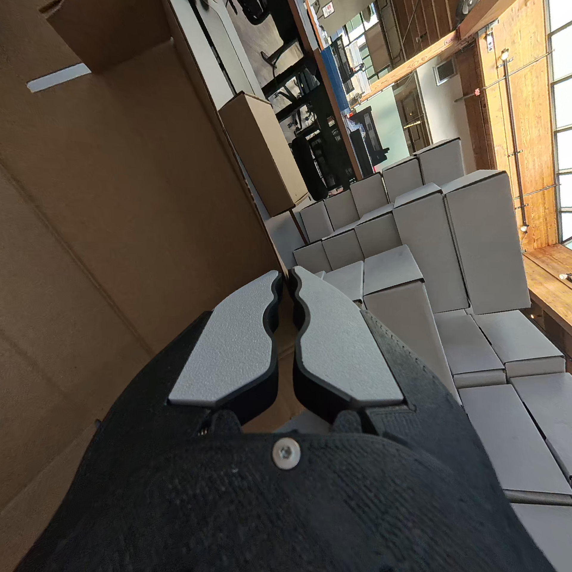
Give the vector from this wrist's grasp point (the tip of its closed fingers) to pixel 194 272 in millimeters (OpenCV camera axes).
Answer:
(-54, 0, -4)

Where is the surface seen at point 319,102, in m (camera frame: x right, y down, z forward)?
(0.198, -1.091, 1.428)

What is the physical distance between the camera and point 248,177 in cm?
33.9

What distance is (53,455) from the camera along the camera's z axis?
0.334 feet

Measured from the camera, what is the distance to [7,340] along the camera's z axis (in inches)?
3.92

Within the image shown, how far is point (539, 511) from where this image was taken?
19.6cm

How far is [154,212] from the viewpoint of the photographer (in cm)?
13.1

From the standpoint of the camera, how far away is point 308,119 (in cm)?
481.6

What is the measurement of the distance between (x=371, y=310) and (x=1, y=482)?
23.9 centimetres

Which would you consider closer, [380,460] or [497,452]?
[380,460]

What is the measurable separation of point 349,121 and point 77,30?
2.082 meters

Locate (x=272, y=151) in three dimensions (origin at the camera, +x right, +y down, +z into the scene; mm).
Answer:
(-19, -184, 328)

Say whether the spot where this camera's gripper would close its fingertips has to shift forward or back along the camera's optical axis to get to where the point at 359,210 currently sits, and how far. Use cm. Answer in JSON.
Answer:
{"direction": "forward", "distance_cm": 29.3}

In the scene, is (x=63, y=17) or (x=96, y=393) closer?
(x=63, y=17)

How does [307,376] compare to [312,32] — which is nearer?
[307,376]

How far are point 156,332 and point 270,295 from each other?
0.087 metres

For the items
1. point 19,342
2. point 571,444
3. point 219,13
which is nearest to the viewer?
point 19,342

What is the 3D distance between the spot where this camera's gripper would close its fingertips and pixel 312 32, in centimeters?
216.5

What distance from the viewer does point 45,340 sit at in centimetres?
10.9

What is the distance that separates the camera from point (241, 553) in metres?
0.038

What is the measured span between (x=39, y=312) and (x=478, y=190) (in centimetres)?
36.0

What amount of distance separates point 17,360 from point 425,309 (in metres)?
0.260

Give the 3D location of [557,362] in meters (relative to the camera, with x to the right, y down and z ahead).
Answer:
(0.297, 0.083, 0.263)

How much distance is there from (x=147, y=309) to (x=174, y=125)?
0.330 ft

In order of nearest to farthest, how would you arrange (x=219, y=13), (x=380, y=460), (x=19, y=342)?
(x=380, y=460) → (x=19, y=342) → (x=219, y=13)

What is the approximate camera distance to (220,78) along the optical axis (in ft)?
1.151

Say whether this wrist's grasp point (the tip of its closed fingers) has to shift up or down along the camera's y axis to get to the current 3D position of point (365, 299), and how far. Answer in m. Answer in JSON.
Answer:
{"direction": "down", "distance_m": 0.021}
